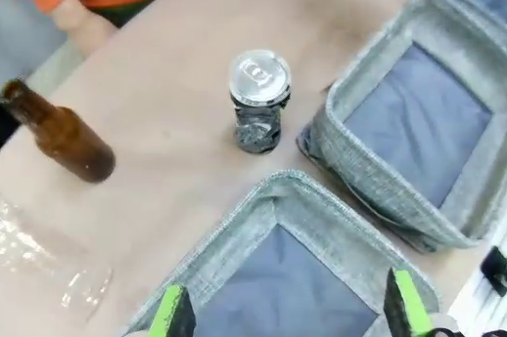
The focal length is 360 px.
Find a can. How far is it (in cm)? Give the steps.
Position in the image: (259, 84)
Opposite edges: (233, 102), (287, 102)
Size in pixels = 287 - 233 = 54 px
Real size: about 4.9 cm
Depth = focal length * real size / size in pixels = 360 * 4.9 / 54 = 32.7 cm
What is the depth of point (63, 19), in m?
0.479
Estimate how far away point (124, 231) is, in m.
0.408
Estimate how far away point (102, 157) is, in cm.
39.0
